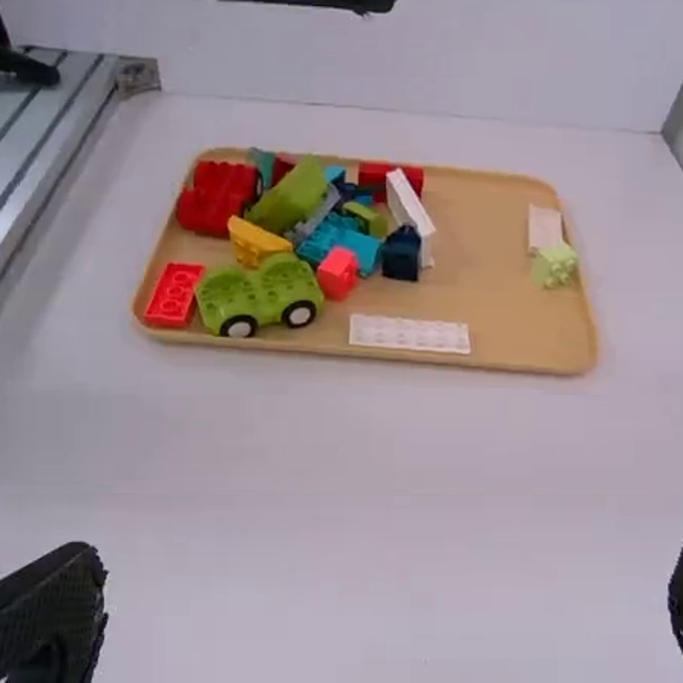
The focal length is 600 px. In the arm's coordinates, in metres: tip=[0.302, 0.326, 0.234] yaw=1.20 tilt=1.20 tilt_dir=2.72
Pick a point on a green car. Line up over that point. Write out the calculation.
Green car: at (256, 299)
Going straight down, the gripper lands: below the picture
Gap right in the picture ≈ -0.078 m
Gap up in the picture ≈ 0.305 m
Picture right, in the arm's axes = (cos(yaw), sin(yaw)) = (cos(1.20), sin(1.20)) = (0.362, 0.932)
Picture up, in the arm's axes = (-sin(yaw), cos(yaw)) = (-0.932, 0.362)
Move = gap right * picture right + gap up * picture up = -0.078 * (0.362, 0.932) + 0.305 * (-0.932, 0.362) = (-0.312, 0.038) m
New position = tip + move = (0.302, 0.326) + (-0.312, 0.038) = (-0.010, 0.364) m
Distance to move = sqrt((-0.312)^2 + 0.038^2) = 0.314 m
Already lined up (within 0.02 m)? 0.314 >= 0.02, so no
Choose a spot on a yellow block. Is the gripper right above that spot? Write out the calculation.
Yellow block: at (259, 244)
Going straight down, the gripper lands: below the picture
Gap right in the picture ≈ -0.084 m
Gap up in the picture ≈ 0.367 m
Picture right, in the arm's axes = (cos(yaw), sin(yaw)) = (cos(1.20), sin(1.20)) = (0.362, 0.932)
Picture up, in the arm's axes = (-sin(yaw), cos(yaw)) = (-0.932, 0.362)
Move = gap right * picture right + gap up * picture up = -0.084 * (0.362, 0.932) + 0.367 * (-0.932, 0.362) = (-0.372, 0.055) m
New position = tip + move = (0.302, 0.326) + (-0.372, 0.055) = (-0.070, 0.381) m
Distance to move = sqrt((-0.372)^2 + 0.055^2) = 0.376 m
Lined up (within 0.02 m)? 0.376 >= 0.02, so no
